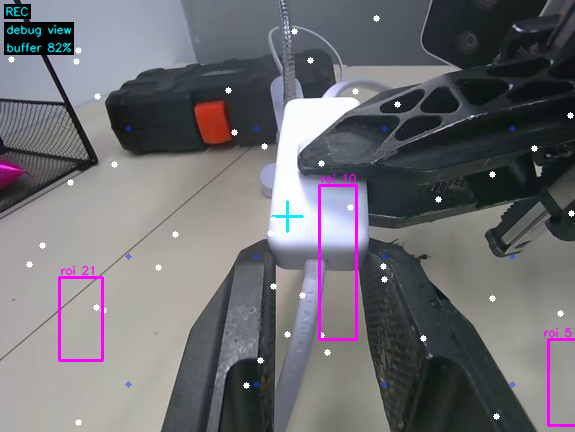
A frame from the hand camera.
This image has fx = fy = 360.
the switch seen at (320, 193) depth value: 9 cm
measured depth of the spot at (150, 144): 36 cm
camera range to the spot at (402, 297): 7 cm
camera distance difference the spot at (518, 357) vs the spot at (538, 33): 6 cm
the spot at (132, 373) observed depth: 18 cm
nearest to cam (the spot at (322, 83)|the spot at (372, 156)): The spot at (372, 156)
